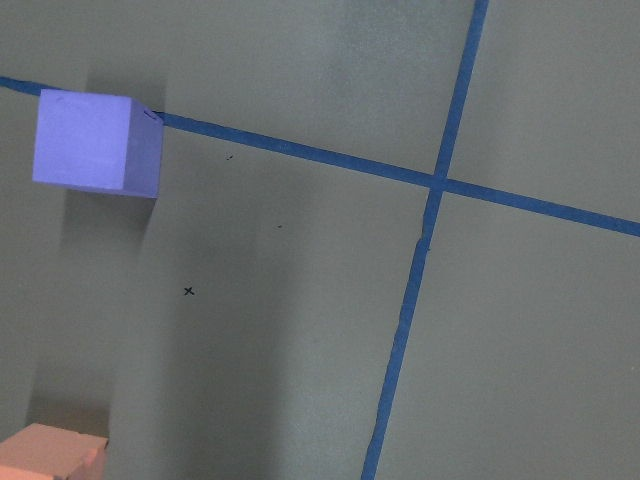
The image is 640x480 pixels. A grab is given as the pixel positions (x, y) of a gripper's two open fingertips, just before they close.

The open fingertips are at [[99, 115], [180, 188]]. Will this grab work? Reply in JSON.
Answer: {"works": false, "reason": "finger_hits_object"}

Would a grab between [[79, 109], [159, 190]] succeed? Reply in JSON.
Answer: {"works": false, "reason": "finger_hits_object"}

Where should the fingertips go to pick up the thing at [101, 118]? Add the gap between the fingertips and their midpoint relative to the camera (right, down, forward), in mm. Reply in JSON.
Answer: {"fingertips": [[113, 209], [116, 87]], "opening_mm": 86, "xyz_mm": [-145, -63, 324]}

